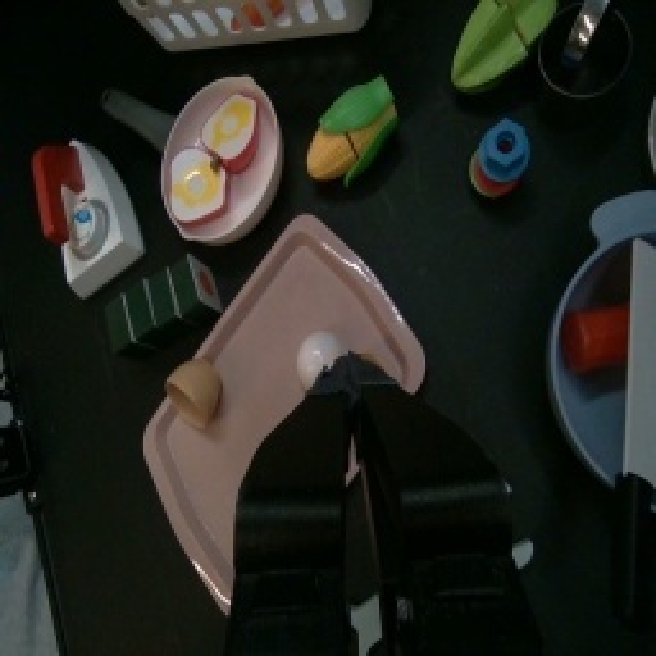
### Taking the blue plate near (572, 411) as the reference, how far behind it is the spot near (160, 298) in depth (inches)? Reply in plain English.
4 inches, approximately.

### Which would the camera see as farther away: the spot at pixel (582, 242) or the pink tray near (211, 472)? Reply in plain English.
The pink tray near (211, 472) is the farther one.

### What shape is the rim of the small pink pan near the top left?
Oval

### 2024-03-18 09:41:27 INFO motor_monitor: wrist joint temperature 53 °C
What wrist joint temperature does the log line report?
The log line reports a wrist joint temperature of 53 °C.

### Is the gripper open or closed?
The gripper looks closed, with its fingertips together.

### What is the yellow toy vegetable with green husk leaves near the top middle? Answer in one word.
Corn

